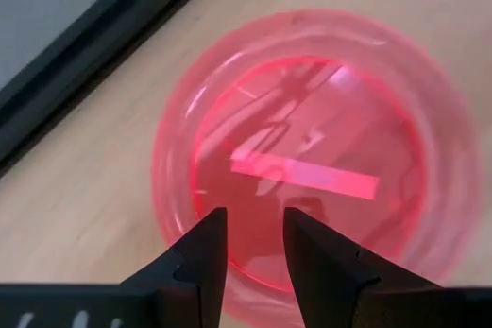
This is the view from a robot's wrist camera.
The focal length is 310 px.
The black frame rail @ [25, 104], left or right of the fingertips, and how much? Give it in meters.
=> Left: 0.103 m
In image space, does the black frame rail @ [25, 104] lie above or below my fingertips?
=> Above
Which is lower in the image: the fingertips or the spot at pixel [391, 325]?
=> The spot at pixel [391, 325]
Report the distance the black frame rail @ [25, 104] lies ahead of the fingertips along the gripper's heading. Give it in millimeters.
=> About 46 mm
